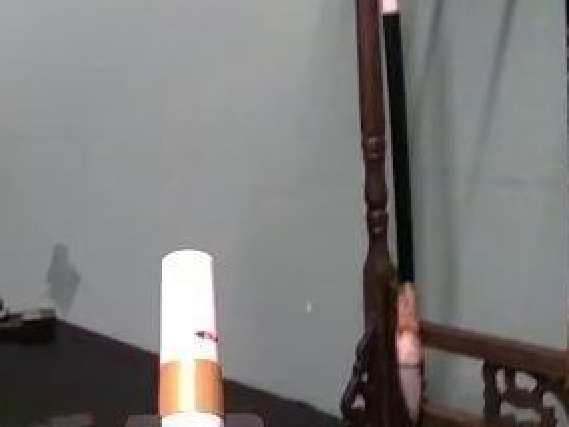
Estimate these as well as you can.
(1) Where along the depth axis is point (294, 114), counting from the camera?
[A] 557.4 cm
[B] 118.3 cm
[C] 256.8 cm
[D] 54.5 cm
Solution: D
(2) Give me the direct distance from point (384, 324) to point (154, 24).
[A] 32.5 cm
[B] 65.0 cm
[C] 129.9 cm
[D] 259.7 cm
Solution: A
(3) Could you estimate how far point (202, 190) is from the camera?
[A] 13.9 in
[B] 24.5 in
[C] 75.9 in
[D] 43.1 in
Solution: B
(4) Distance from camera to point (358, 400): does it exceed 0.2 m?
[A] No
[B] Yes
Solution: B
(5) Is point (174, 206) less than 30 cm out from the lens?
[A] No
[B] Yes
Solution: A
